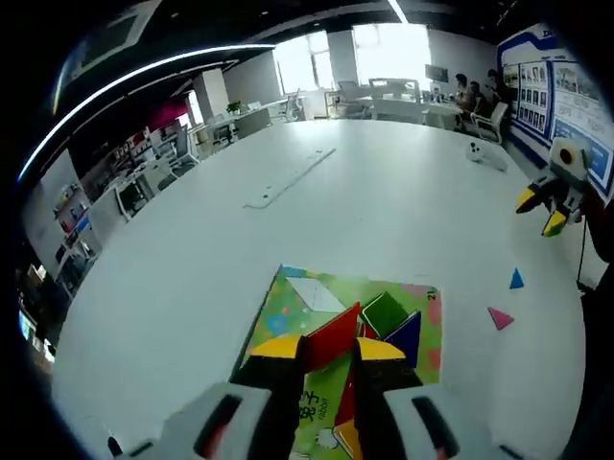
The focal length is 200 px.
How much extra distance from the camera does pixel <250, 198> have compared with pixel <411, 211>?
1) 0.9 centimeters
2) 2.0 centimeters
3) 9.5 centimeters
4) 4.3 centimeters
3)
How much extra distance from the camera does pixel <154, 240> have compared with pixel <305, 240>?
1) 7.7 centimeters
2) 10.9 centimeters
1)
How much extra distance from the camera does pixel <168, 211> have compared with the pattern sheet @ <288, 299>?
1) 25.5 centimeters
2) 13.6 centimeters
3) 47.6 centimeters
1)
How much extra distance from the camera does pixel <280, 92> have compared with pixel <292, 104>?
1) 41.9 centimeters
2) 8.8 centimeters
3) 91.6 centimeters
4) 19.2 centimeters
3)
